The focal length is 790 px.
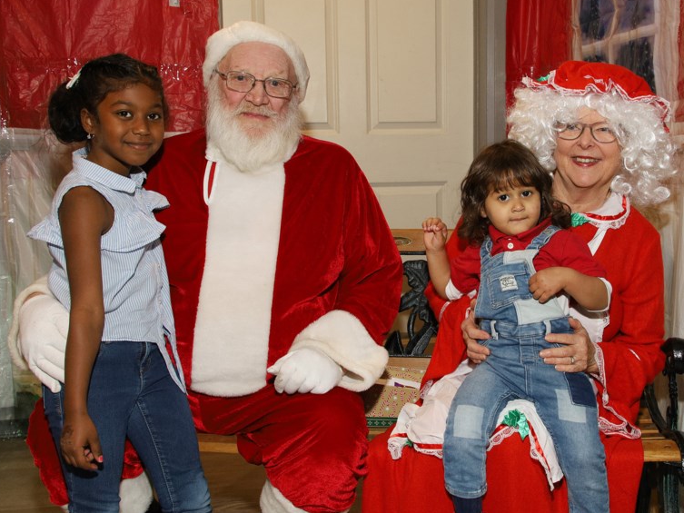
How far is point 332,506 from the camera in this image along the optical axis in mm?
2018

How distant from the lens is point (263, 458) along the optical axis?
209 centimetres

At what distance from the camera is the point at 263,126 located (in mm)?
2354

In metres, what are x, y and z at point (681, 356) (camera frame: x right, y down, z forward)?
(0.91, 0.27, 2.09)

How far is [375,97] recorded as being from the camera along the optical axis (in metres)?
4.22

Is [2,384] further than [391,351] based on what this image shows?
Yes

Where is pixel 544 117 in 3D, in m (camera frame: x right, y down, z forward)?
(0.58, -0.39, 2.23)

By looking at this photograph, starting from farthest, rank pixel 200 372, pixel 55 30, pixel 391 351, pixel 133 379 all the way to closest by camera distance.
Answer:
pixel 55 30, pixel 391 351, pixel 200 372, pixel 133 379

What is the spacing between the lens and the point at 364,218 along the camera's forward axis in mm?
2419

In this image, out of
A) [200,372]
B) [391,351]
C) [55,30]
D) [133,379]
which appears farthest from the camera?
[55,30]

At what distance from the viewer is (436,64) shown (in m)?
4.24

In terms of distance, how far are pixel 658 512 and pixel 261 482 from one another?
151 cm

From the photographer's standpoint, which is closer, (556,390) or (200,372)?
(556,390)

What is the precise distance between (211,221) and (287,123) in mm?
380

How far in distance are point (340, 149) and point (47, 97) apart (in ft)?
6.44

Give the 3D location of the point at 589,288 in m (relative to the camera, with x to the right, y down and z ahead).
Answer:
(0.59, 0.08, 1.88)

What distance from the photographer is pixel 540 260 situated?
194 centimetres

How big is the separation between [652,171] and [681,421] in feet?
2.91

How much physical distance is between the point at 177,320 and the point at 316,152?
0.66 meters

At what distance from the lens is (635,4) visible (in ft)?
9.07

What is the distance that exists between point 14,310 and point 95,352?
59cm

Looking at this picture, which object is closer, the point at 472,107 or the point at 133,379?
the point at 133,379

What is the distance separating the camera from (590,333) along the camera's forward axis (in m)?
2.13
